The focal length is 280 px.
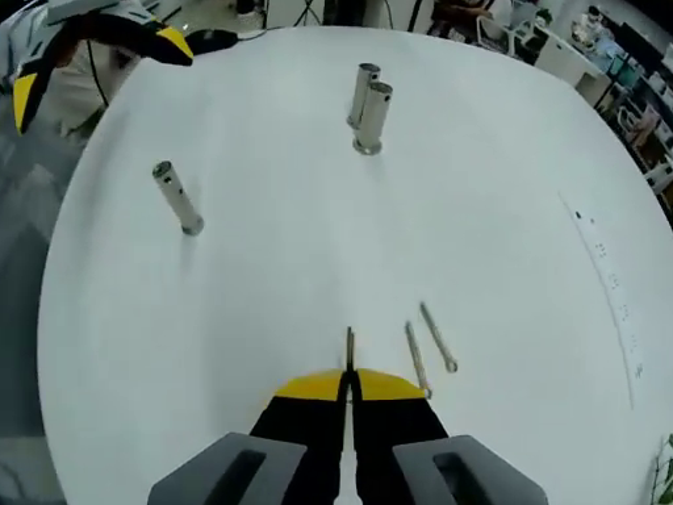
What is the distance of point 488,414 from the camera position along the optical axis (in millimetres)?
147

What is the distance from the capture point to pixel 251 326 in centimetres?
16.4

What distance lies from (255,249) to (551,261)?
0.26m

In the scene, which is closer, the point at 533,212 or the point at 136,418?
the point at 136,418

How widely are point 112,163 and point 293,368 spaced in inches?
10.79

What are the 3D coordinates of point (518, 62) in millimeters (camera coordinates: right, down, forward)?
(481, -505, 495)

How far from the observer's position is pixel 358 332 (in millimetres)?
168

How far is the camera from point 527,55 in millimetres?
1996

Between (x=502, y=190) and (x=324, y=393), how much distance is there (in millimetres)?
256

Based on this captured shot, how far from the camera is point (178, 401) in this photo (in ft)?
0.44

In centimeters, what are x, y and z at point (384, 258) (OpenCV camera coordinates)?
(3.3, 0.4, 19.4)

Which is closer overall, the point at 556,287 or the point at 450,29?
the point at 556,287

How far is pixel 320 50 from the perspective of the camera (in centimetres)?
34.3

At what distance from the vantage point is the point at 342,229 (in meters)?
0.20

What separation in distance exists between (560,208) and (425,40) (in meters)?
0.43

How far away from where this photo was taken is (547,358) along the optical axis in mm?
167

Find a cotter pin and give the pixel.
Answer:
(348, 349)

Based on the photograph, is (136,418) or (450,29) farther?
(450,29)
